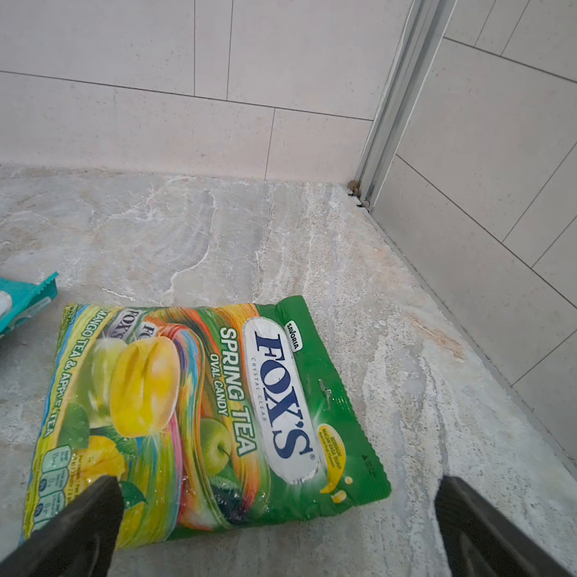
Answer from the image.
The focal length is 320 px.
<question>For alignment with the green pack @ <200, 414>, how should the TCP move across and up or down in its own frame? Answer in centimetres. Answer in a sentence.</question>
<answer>Shift 3.6cm left and 2.9cm down.</answer>
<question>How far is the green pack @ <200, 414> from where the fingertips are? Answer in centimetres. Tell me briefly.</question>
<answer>Approximately 7.7cm.</answer>
